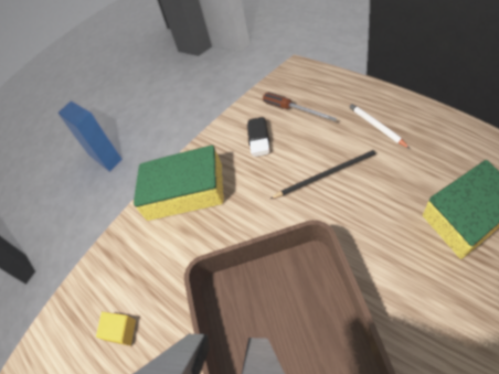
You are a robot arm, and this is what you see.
the sponge seen at <179, 183> relative to gripper (inches; use signs: + is right and up and forward)	-3, 1, 8
end effector advance needed to reach the block seen at <116, 328> (inches)	4
the block seen at <116, 328> side-to-side offset relative to the gripper (inches; positive means right)	-5
